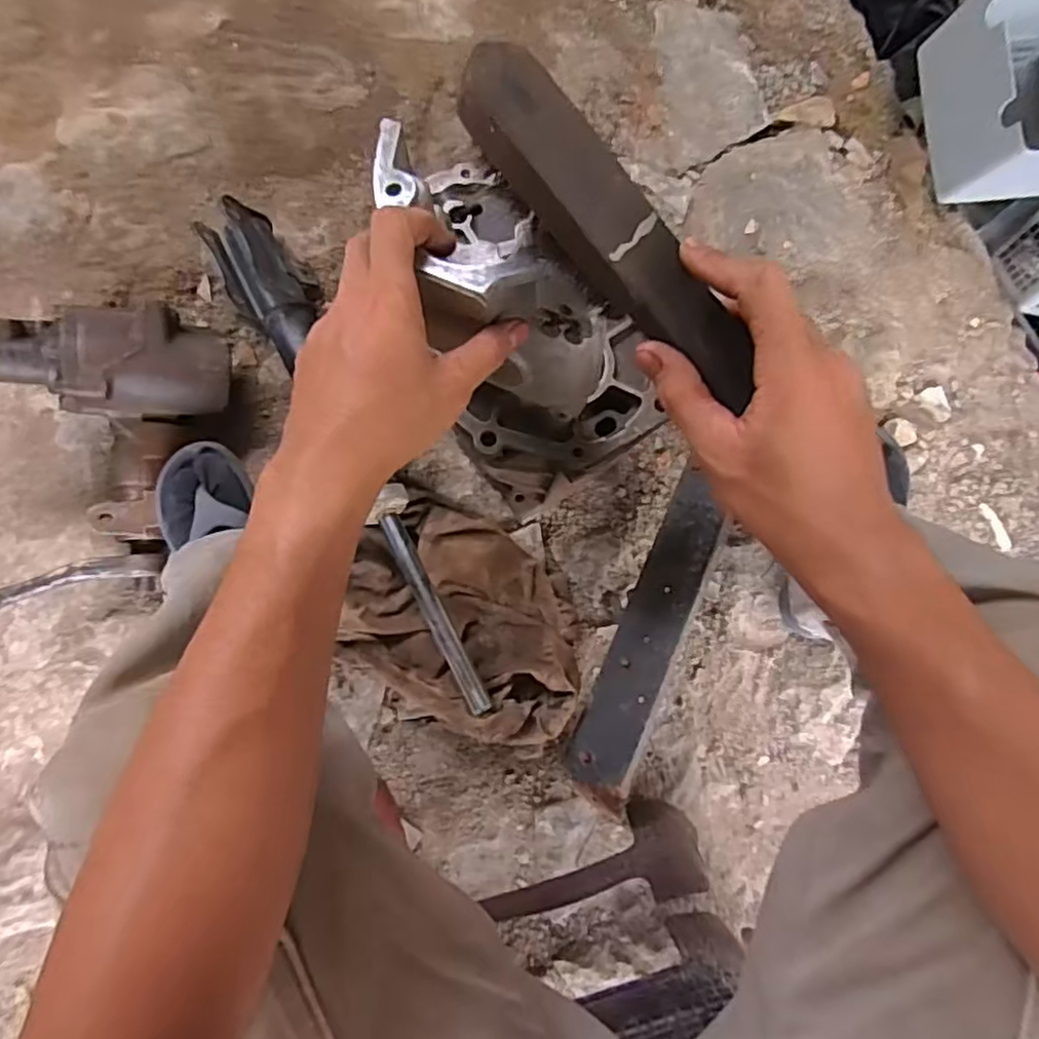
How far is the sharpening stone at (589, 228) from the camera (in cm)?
29.3
